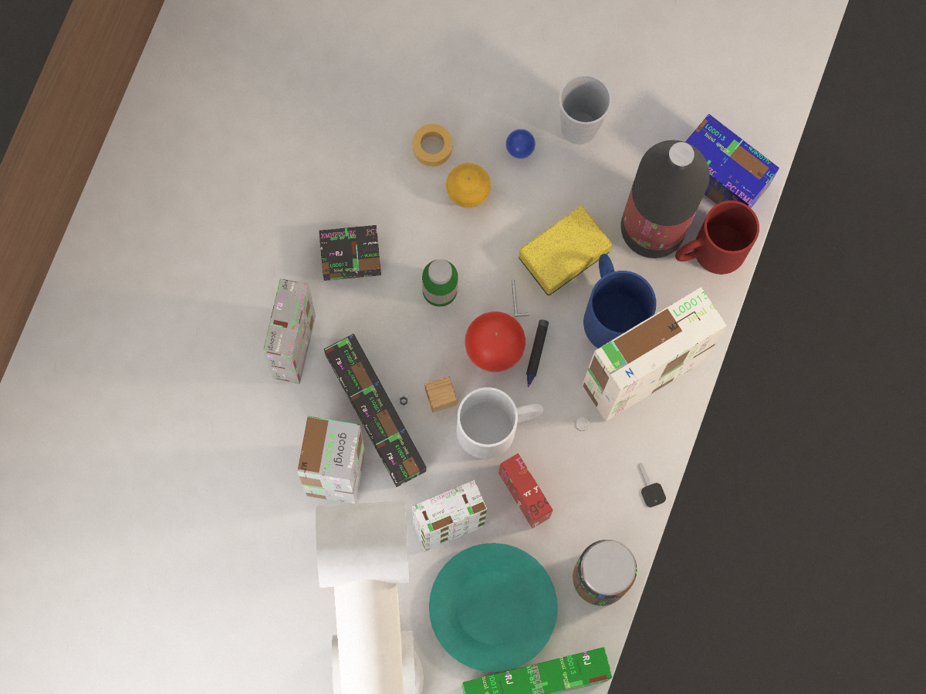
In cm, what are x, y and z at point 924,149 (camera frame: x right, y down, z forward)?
(85.1, -36.5, 373.5)

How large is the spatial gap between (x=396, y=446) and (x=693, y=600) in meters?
1.108

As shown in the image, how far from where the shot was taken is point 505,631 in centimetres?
258.8

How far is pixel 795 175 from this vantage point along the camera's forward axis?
3720 millimetres

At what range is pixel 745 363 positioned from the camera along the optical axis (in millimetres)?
3640

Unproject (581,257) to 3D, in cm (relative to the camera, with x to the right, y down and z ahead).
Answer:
(15.6, -11.8, 266.2)

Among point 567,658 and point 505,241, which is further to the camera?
point 505,241

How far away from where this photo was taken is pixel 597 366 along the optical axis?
8.202 ft

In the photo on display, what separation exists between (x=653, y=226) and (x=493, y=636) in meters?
0.561

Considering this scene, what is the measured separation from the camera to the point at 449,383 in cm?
262.8

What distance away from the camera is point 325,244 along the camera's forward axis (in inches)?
105.10

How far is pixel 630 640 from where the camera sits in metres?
3.528

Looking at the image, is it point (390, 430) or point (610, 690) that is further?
point (610, 690)

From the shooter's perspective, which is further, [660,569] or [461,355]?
[660,569]

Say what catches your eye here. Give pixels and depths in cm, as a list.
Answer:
- mug (723, 238): 270.7 cm
- cup (583, 107): 272.9 cm

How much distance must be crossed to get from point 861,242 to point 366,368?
1.384 metres

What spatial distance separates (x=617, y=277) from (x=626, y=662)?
1.118 m

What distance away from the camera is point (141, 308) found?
267.7cm
